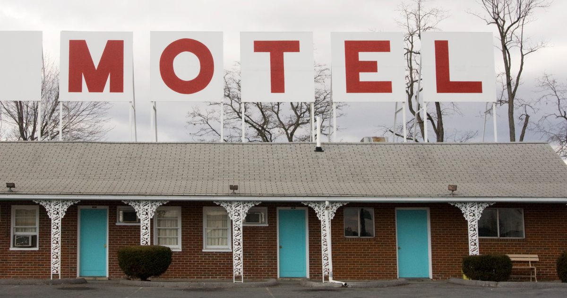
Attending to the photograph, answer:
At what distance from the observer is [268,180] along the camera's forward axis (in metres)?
17.7

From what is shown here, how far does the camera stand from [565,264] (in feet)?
53.0

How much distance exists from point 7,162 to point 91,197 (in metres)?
4.54

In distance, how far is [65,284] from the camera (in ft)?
50.6

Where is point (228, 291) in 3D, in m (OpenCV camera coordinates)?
(-1.42, 3.70, 14.74)

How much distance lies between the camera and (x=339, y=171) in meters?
18.4

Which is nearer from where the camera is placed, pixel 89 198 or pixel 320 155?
pixel 89 198

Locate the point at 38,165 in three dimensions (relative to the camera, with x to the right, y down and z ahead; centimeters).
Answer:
(-788, 54, 1814)

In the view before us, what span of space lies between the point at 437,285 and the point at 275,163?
21.0ft

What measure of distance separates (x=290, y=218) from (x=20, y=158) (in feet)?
29.9

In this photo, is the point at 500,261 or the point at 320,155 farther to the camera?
the point at 320,155

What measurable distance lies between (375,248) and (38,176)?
10669 mm

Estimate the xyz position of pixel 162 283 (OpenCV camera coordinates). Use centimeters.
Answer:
(-327, 363, 1527)

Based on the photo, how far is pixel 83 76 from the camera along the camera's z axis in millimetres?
21250

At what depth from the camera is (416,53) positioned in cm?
3584

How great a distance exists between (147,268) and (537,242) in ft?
38.9

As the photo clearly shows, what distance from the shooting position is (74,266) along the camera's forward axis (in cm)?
1727

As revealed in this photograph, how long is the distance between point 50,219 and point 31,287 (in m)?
2.94

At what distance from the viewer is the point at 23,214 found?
17.5m

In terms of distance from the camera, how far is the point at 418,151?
19984mm
